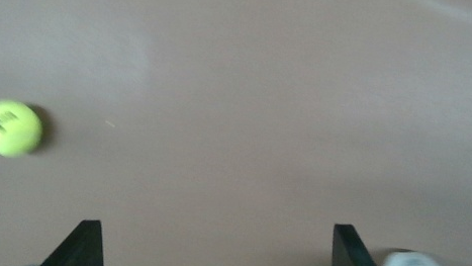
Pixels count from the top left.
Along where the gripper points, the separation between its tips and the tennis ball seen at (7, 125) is 0.31 metres.
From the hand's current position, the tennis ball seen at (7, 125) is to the left.
